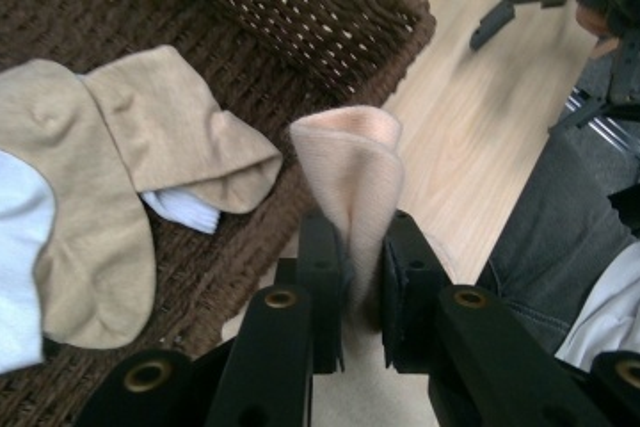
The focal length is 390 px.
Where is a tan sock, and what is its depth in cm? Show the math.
Pixel: (29, 111)
Edges: (15, 67), (122, 344)
Span in pixels = sqrt((122 - 15)**2 + (344 - 67)**2) = 297 px
True span ~ 16.4 cm
Distance = focal length * true span / span in pixels = 390 * 16.4 / 297 = 21.5 cm
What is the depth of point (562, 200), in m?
0.418
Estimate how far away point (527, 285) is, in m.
0.420
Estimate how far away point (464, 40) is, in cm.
34.0
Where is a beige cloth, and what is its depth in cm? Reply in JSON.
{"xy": [345, 137], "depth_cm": 8.4}
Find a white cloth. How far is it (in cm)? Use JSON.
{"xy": [637, 312], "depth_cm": 36.5}
